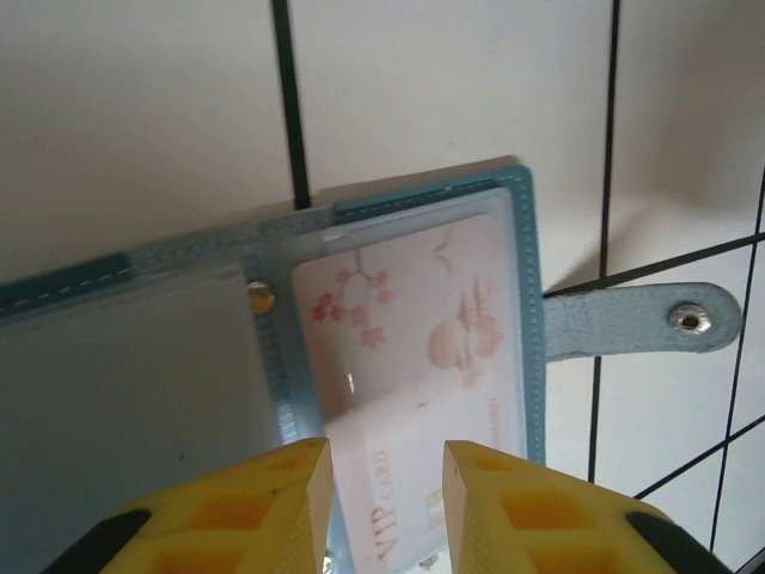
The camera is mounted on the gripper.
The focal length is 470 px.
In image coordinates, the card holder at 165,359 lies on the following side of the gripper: left.
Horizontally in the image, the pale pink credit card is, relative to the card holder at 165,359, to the right.
